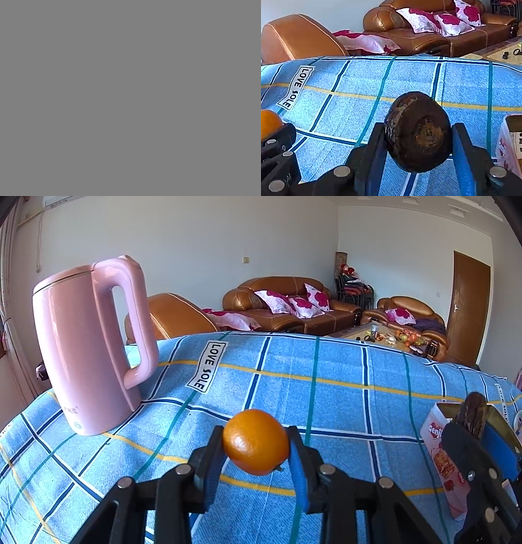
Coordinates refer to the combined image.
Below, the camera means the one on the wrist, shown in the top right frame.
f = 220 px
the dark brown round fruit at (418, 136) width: 0.033 m.
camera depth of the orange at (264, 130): 0.145 m.
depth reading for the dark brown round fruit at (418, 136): 0.106 m.
